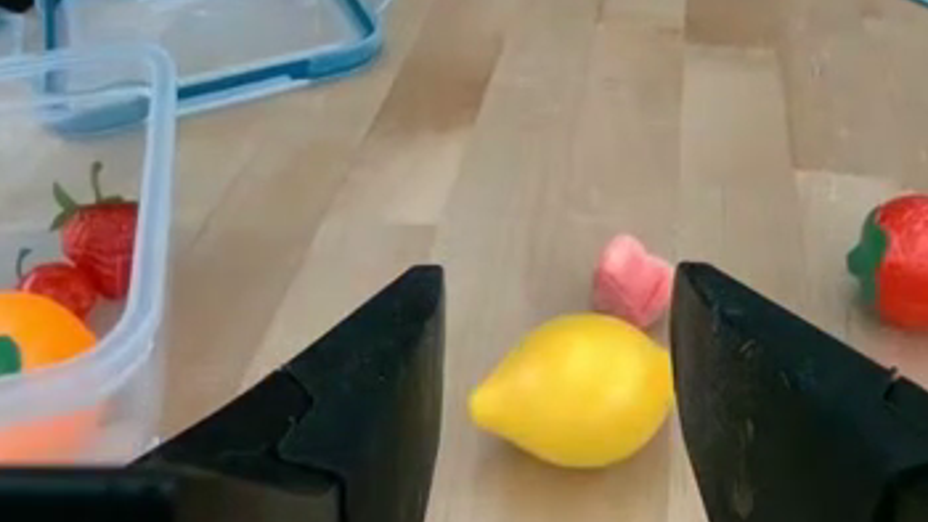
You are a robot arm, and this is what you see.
Would light from a torch held at the strawberry at (102, 237) have to travel left or right across the picture to reach the lemon at (576, 390)?
a) right
b) left
a
If a scanner bar swept this photo starting at its right side, which would it pass over later, the strawberry at (102, 237) or the lemon at (576, 390)?
a) the strawberry
b) the lemon
a
